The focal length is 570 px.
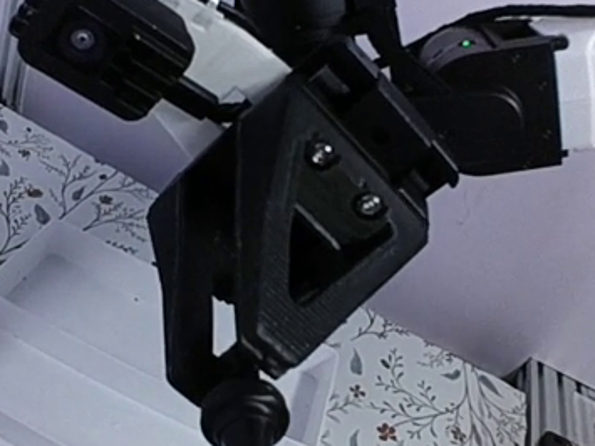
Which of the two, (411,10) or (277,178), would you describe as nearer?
(277,178)

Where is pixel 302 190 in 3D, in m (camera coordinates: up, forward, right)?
(0.009, 0.165, 0.001)

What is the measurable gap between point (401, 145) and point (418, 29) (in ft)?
1.247

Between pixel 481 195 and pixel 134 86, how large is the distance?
463 millimetres

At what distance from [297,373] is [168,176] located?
290 mm

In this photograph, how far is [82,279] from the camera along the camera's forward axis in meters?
0.448

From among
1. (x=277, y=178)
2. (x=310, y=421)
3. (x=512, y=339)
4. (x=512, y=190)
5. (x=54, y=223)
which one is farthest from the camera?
(x=512, y=339)

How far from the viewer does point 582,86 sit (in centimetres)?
22.0

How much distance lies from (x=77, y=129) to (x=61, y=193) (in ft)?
0.479

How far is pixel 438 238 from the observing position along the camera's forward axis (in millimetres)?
597

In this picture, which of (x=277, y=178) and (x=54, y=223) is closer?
(x=277, y=178)

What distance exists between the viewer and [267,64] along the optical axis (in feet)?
0.621

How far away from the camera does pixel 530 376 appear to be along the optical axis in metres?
0.591

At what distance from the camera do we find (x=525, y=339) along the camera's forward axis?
0.616 metres

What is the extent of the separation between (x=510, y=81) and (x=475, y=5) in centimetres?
31.1

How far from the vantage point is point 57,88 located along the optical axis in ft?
2.114

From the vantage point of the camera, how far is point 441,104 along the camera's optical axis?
22.3cm

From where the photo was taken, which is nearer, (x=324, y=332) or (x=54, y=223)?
(x=324, y=332)

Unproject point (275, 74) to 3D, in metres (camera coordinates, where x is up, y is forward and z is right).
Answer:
(0.051, 0.191, -0.007)

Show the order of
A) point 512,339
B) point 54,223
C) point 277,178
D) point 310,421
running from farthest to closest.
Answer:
point 512,339 → point 54,223 → point 310,421 → point 277,178

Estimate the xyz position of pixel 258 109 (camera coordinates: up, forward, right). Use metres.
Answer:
(0.033, 0.164, -0.011)

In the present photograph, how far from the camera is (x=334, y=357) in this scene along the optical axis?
45.9cm

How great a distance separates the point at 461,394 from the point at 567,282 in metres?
0.173
